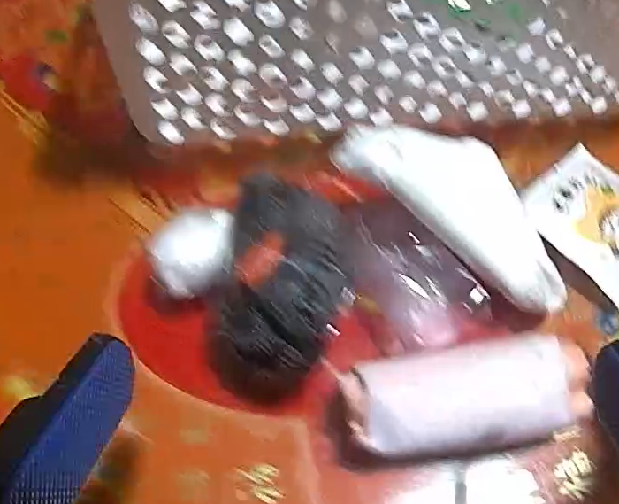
Query: From this vantage point, how far off is the point at (x=317, y=339)?
Result: approx. 0.166 meters
Query: Which one is farther, camera-wise: the point at (x=224, y=37) or the point at (x=364, y=412)?
Result: the point at (x=224, y=37)
Query: Which of the point at (x=324, y=366) and the point at (x=361, y=502) is the camera farther from?
Result: the point at (x=324, y=366)
Query: Tell me the distance from the viewpoint to the point at (x=465, y=322).
Result: approx. 0.190 meters
Query: What's the camera depth reading for the point at (x=313, y=40)?
Result: approx. 0.190 meters
Query: So how far is the point at (x=364, y=412) from the point at (x=313, y=40)?
Result: approx. 0.131 meters
